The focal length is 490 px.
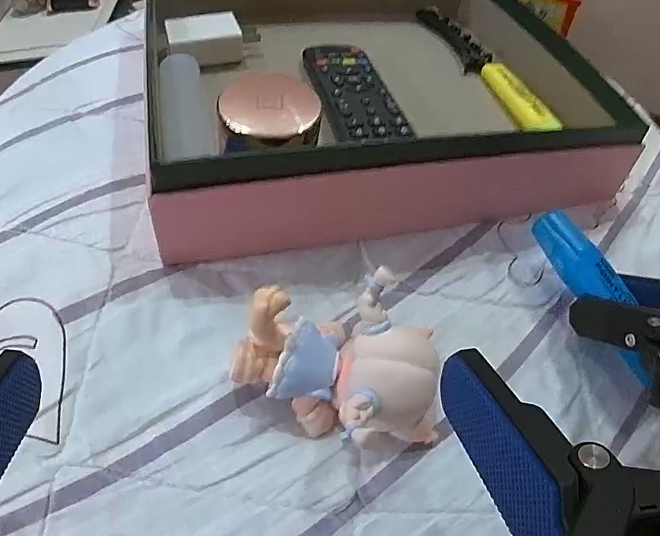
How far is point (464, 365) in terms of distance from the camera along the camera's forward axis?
109mm

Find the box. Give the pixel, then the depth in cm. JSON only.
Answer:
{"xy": [390, 200], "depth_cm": 21.5}

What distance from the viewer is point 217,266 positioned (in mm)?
211

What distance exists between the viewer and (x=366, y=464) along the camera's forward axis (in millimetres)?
171

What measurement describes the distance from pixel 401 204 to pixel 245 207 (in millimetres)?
72

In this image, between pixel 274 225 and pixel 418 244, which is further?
pixel 418 244

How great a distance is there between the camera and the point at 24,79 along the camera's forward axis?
0.28 meters

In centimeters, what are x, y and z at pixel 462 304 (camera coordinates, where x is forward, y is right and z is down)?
(22.0, 6.2, 1.8)

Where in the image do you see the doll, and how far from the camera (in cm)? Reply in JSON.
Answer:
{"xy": [326, 380], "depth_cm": 16.9}

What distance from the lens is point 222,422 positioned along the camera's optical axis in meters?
0.17

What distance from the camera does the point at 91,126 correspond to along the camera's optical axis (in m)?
0.25

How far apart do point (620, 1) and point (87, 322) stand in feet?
5.73

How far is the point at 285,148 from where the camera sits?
0.19m

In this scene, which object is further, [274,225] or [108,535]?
[274,225]

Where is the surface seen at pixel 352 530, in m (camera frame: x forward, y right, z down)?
(0.155, 0.012, 0.093)

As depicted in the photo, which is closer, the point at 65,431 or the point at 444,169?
the point at 65,431

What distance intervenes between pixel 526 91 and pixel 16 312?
0.34 meters

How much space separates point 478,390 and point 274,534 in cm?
9.5

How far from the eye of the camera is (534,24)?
31.0cm
